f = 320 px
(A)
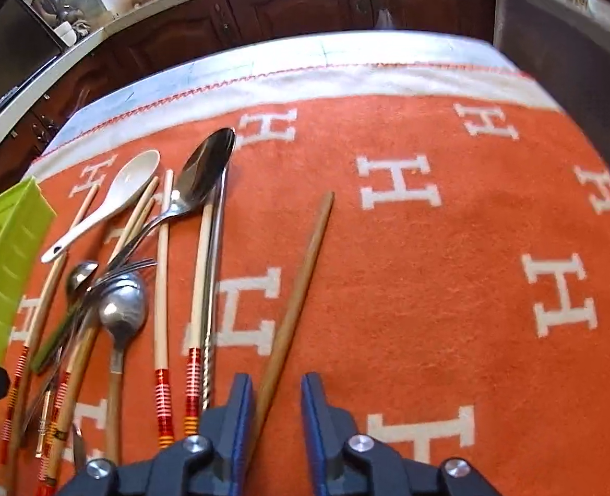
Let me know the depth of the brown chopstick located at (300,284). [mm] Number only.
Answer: 148
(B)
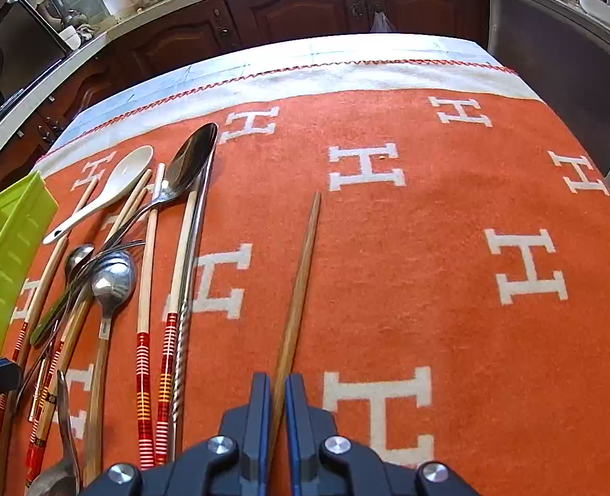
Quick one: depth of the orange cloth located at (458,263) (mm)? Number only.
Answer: 146
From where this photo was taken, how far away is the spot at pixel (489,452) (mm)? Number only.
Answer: 93
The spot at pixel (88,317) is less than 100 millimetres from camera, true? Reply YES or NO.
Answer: NO
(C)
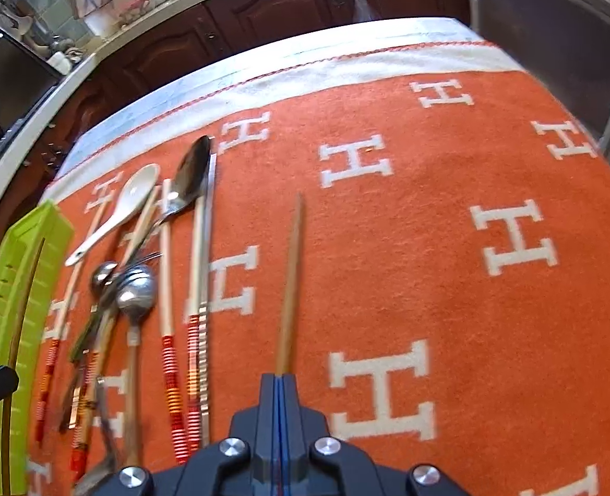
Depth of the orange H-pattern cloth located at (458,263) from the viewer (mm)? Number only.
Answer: 151
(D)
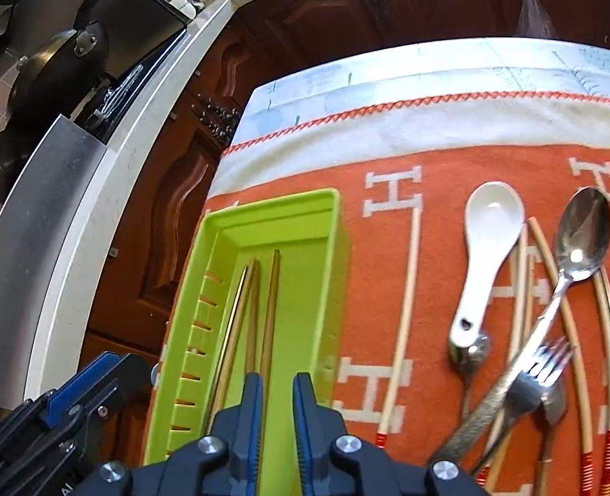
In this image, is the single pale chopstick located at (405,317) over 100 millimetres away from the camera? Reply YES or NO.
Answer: YES
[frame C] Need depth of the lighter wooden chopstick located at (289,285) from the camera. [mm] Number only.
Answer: 169
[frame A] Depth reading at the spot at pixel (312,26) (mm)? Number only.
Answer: 718
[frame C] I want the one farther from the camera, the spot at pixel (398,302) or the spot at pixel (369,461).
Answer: spot at pixel (398,302)
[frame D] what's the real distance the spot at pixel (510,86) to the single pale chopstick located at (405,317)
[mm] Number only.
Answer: 257
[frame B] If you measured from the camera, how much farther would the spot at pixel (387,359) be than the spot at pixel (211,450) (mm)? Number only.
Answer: 58
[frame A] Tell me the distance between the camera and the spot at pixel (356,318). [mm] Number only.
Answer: 136
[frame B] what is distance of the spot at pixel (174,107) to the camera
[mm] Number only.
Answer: 306
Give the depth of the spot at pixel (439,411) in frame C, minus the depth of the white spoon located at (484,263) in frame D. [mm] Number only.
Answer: -53
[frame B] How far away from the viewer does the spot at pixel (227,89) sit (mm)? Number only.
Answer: 302
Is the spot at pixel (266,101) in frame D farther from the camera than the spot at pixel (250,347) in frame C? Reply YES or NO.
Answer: YES
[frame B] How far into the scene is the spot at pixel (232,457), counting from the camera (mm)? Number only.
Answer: 66
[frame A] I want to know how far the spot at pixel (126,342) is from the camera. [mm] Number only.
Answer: 143
